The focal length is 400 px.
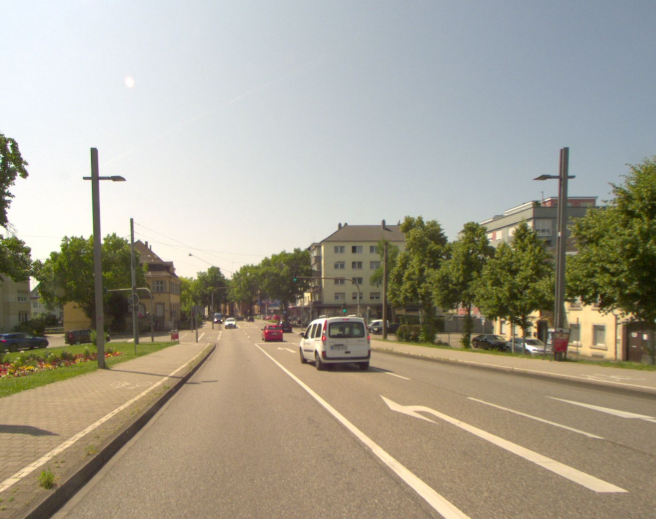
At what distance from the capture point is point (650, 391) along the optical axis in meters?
9.87

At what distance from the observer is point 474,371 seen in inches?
590

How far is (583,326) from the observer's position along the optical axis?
34.6 meters

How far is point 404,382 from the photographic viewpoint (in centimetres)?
1120

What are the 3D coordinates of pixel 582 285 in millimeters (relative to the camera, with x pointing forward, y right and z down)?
(17484, 9509, 1201)

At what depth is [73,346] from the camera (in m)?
31.6

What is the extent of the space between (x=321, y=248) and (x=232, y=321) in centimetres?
2319

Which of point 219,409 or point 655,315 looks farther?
point 655,315

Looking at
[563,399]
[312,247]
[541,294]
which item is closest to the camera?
[563,399]

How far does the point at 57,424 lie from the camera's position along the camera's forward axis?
5455 millimetres

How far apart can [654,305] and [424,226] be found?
951 inches

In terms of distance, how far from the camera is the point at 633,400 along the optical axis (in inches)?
372

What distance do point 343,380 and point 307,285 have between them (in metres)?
59.9

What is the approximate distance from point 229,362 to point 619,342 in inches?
1095

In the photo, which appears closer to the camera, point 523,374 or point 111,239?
point 523,374

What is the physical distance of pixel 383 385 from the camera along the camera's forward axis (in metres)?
10.6

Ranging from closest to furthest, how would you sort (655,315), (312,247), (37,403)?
(37,403)
(655,315)
(312,247)

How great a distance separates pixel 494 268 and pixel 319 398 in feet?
59.9

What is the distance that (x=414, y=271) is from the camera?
36.9 metres

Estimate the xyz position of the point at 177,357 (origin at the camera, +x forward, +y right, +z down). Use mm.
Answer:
(19046, -7761, 4935)

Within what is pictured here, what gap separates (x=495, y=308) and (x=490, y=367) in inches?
374

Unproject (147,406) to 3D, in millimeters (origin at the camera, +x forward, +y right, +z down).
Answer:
(7101, -3589, 2872)

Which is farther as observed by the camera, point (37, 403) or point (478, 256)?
point (478, 256)
